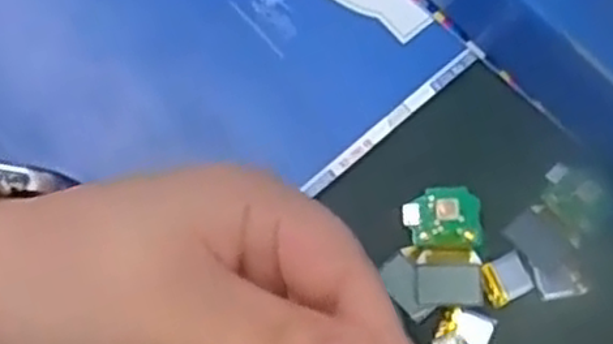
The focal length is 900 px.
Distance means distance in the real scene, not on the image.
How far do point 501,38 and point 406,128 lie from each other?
49mm

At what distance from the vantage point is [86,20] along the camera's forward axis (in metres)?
0.335

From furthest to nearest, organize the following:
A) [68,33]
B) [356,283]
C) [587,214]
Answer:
[68,33] > [587,214] > [356,283]

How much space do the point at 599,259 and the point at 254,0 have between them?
153mm

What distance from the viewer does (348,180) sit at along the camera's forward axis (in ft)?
1.017

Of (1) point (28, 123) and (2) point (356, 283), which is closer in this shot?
(2) point (356, 283)

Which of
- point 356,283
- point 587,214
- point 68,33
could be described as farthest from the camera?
point 68,33

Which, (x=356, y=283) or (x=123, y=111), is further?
(x=123, y=111)

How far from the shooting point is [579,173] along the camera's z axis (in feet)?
1.009

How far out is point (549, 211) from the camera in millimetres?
305

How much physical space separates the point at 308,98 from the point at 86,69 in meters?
0.083

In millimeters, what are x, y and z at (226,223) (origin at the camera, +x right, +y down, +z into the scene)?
(-21, 13, 234)

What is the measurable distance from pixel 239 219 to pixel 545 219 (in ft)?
0.396

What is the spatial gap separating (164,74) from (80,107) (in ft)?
0.107

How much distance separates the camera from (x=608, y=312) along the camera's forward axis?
0.296m

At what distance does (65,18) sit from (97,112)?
1.54 inches

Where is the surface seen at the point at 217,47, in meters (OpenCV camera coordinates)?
(-0.032, -0.045, 0.327)

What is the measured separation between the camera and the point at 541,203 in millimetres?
306

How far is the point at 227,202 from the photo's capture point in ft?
0.779

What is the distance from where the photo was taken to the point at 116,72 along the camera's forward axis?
0.330m

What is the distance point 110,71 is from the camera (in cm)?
33.1

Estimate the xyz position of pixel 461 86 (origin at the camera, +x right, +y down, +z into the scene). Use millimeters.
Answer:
(55, -30, 318)
